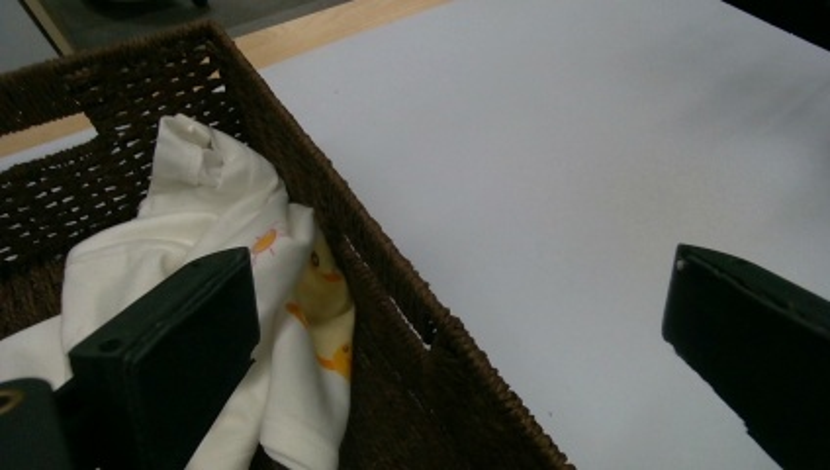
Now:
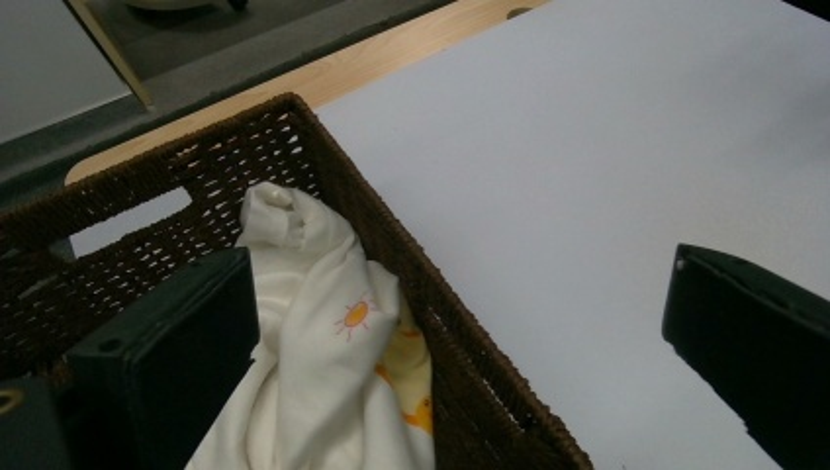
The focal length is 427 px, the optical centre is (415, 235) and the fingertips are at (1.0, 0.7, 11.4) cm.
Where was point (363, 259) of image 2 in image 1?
[284, 201]
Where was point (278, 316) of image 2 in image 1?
[184, 251]
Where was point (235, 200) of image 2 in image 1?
[150, 139]
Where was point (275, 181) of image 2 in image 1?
[194, 119]
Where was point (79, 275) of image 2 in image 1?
out of view
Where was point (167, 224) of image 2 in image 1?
[67, 157]
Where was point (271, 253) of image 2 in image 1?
[187, 194]
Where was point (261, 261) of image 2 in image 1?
[175, 202]
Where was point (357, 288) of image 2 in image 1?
[270, 220]
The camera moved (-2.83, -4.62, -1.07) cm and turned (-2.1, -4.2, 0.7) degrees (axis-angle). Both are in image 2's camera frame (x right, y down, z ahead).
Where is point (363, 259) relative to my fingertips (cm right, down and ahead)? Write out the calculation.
In image 1: (284, 201)
Lens distortion: small
Corrected for the turn = (284, 201) rotated by (2.1, 4.2, -0.7) degrees = (317, 187)
Parallax in y = 187 - 259 = -72 px
Pixels from centre = 187 - 235 = -48 px
Depth = (focal length * move down - pixels from centre * move ahead) / parallax = (427 * (-4.62) - (-48) * (-1.07)) / (-72) = (-1972.74 - 51.36) / (-72) = -2024.1 / (-72) = 28.1 cm
Right of the camera = (x - centre x) * depth / focal length = (363 - 415) * 28.1 / 427 = -3.4 cm
Down from the camera = (y - centre y) * depth / focal length = (259 - 235) * 28.1 / 427 = 1.6 cm
Offset = (right, down, depth) - fingertips = (-3.4, 1.6, 28.1) - (1.0, 0.7, 11.4) = (-4.4, 0.9, 16.7) cm
Would closing now pinch that exact spot? no
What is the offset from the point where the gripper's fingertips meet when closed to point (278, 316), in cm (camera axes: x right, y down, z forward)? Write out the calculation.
In image 1: (184, 251)
Lens distortion: small
Corrected for the turn = (184, 251) rotated by (2.1, 4.2, -0.7) degrees = (223, 238)
Parallax in y = 238 - 316 = -78 px
Pixels from centre = 238 - 235 = 3 px
Depth = (focal length * move down - pixels from centre * move ahead) / parallax = (427 * (-4.62) - 3 * (-1.07)) / (-78) = (-1972.74 - (-3.21)) / (-78) = -1969.53 / (-78) = 25.3 cm
Right of the camera = (x - centre x) * depth / focal length = (278 - 415) * 25.3 / 427 = -8.1 cm
Down from the camera = (y - centre y) * depth / focal length = (316 - 235) * 25.3 / 427 = 4.8 cm
Offset = (right, down, depth) - fingertips = (-8.1, 4.8, 25.3) - (1.0, 0.7, 11.4) = (-9.1, 4.1, 13.9) cm
Would closing now pinch that exact spot? no
